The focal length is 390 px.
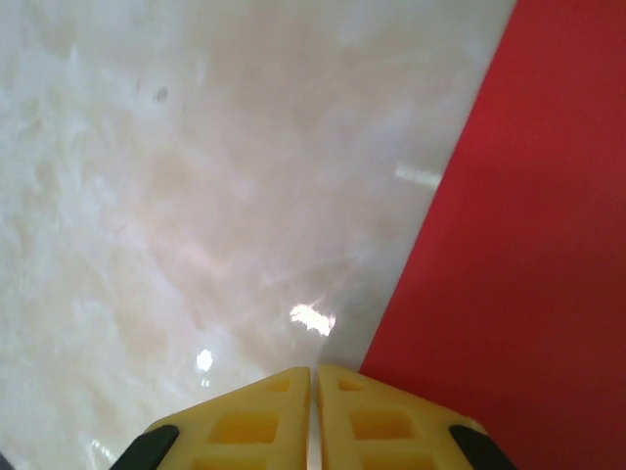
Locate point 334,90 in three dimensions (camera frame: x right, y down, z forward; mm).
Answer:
(5, -33, 85)

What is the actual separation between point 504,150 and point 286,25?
0.057 metres

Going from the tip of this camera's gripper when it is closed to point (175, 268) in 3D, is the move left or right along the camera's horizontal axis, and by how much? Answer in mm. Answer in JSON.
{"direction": "left", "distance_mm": 41}

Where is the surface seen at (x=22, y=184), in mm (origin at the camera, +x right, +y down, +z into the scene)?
(-112, -21, 146)

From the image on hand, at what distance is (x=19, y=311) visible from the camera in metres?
0.156

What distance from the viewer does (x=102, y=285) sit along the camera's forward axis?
0.423 ft

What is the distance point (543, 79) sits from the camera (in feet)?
0.218

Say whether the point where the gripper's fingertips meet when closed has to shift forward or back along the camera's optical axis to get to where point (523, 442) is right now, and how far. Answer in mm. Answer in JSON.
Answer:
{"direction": "back", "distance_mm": 21}

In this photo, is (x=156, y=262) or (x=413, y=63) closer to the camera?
(x=413, y=63)

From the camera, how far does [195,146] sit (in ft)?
0.344

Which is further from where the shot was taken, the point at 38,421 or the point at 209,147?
the point at 38,421

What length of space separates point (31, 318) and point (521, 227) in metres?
0.175

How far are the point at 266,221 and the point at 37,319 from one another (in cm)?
11.6

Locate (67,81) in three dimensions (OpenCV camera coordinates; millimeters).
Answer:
(-83, -53, 128)

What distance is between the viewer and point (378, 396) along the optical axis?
7.4cm

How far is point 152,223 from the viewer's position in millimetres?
115

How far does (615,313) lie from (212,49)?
0.105 metres

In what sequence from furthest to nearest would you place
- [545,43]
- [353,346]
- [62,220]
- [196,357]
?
[62,220], [196,357], [353,346], [545,43]

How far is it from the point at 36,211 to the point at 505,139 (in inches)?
6.21

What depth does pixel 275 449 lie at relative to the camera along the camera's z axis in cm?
5.7

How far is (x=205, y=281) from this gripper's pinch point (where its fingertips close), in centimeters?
4.1

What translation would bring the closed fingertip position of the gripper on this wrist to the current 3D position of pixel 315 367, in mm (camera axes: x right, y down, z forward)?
(0, -4, 0)

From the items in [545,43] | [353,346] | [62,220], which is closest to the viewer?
[545,43]

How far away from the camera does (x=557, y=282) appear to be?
0.068 metres

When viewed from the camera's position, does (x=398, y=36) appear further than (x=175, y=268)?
No

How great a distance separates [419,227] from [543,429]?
44 mm

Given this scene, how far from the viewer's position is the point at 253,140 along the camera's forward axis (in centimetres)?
9.6
